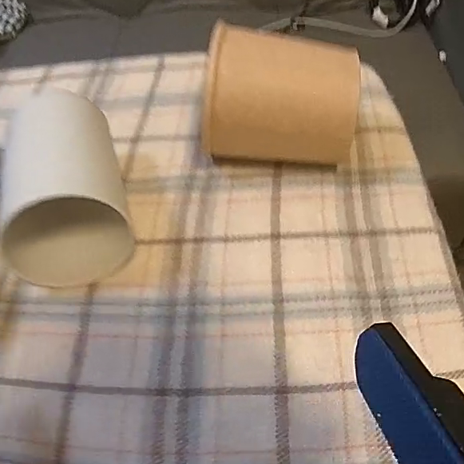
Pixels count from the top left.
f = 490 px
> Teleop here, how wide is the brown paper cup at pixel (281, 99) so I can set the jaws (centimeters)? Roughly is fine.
Approx. 9 centimetres.
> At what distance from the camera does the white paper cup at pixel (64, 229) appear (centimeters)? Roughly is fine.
Approx. 27 centimetres.
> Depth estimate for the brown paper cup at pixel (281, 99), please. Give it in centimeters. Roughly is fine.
Approx. 26 centimetres.
